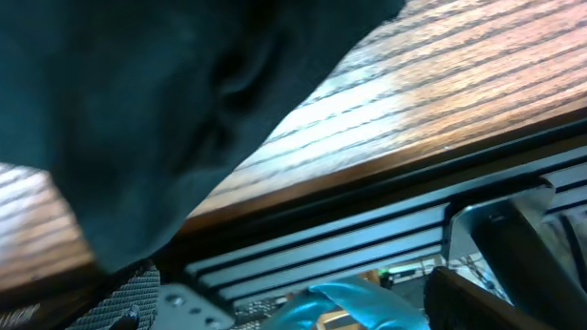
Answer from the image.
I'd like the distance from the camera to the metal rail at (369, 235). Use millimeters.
Maybe 156 millimeters.
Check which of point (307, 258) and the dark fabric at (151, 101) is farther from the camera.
Point (307, 258), I'd say.
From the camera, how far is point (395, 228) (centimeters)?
The depth is 15.4 centimeters.
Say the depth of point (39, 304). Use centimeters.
About 15.3 centimeters.
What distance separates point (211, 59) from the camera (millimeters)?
Maybe 96 millimeters.
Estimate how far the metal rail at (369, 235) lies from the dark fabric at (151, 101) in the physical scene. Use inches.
I'd say 4.5 inches.
